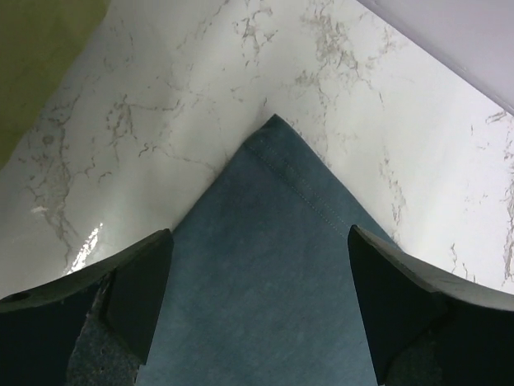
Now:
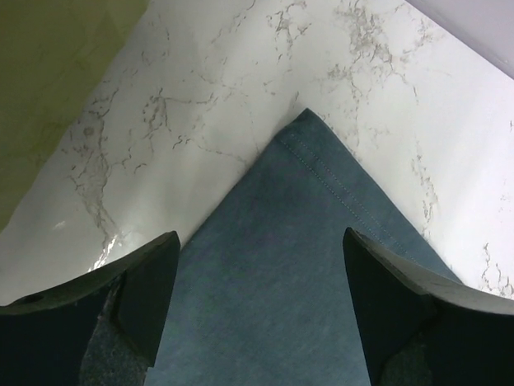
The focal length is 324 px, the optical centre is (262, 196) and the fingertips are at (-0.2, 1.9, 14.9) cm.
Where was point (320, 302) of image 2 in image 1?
[293, 308]
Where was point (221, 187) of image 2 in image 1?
[190, 195]
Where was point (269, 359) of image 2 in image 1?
[244, 368]
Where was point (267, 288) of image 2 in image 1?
[239, 296]
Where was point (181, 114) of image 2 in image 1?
[147, 121]
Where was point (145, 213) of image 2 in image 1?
[110, 223]
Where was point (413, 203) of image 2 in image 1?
[382, 206]
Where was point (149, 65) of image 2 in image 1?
[112, 71]
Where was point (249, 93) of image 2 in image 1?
[216, 100]
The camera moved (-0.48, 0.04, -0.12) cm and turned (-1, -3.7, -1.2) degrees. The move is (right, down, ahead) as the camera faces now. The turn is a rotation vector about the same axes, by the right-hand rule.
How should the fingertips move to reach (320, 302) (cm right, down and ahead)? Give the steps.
In image 1: (293, 308)
Lens distortion: small
Corrected for the turn = (293, 308) rotated by (1, 3.7, 1.2) degrees = (312, 303)
Shift in x = 312 - 320 = -8 px, too small to triangulate
Depth ~ 18.2 cm
Right of the camera = (x - centre x) * depth / focal length = (320 - 262) * 18.2 / 324 = 3.3 cm
Down from the camera = (y - centre y) * depth / focal length = (302 - 196) * 18.2 / 324 = 6.0 cm
Offset = (right, down, depth) - fingertips = (3.3, 6.0, 18.2) - (-0.2, 1.9, 14.9) = (3.5, 4.1, 3.3) cm
Is that point where the fingertips would close? no
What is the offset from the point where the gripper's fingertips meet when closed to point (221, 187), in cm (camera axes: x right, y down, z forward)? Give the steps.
In image 1: (190, 195)
Lens distortion: small
Corrected for the turn = (190, 195) rotated by (1, 3.7, 1.2) degrees = (212, 188)
Shift in x = 212 - 221 = -9 px, too small to triangulate
Depth ~ 16.5 cm
Right of the camera = (x - centre x) * depth / focal length = (221 - 262) * 16.5 / 324 = -2.1 cm
Down from the camera = (y - centre y) * depth / focal length = (187 - 196) * 16.5 / 324 = -0.5 cm
Offset = (right, down, depth) - fingertips = (-2.1, -0.5, 16.5) - (-0.2, 1.9, 14.9) = (-1.9, -2.4, 1.6) cm
Is that point where the fingertips would close? no
